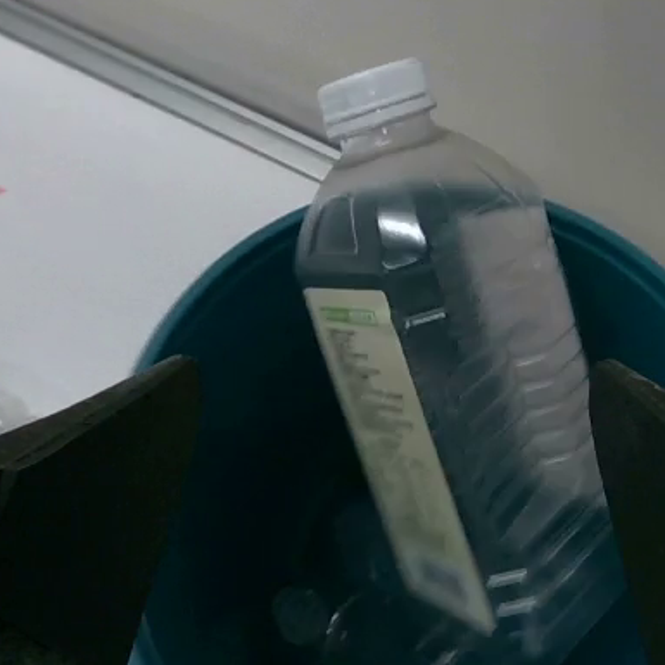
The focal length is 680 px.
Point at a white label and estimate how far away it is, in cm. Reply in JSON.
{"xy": [354, 327], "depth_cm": 23.9}
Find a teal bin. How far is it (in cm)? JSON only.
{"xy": [273, 451], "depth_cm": 34.1}
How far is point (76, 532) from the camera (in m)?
0.097
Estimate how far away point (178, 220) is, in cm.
60.3
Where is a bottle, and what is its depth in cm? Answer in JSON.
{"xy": [430, 275], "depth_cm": 22.7}
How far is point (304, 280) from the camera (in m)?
0.251
